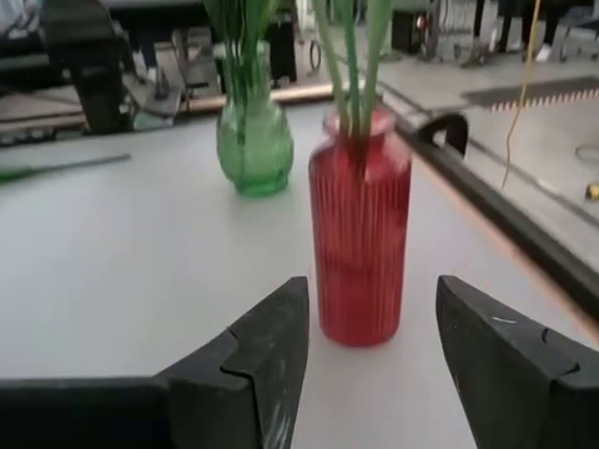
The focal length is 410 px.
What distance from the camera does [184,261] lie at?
0.334m

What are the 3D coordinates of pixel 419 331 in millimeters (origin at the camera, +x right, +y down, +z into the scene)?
(76, 67, 249)

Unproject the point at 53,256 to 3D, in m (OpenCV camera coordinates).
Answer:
(-0.205, 0.027, 0.354)

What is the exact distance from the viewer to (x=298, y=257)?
32.4 cm

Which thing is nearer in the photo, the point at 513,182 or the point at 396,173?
the point at 396,173

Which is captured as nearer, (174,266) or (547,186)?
(174,266)

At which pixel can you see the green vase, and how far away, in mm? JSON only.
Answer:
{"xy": [252, 130], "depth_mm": 375}

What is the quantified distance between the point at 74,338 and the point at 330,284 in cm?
17.3

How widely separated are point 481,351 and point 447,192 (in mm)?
335

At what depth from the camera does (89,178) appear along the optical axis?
0.477m

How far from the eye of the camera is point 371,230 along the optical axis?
0.647 ft

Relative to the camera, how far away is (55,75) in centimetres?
80.1

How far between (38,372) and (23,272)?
119 mm

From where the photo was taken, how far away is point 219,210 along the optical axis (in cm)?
39.7

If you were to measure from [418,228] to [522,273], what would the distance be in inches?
3.56

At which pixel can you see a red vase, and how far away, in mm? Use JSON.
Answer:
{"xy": [357, 243], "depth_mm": 203}

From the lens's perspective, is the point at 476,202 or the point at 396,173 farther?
the point at 476,202

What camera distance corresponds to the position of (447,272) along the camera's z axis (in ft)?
0.958

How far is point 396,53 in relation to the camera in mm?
4953
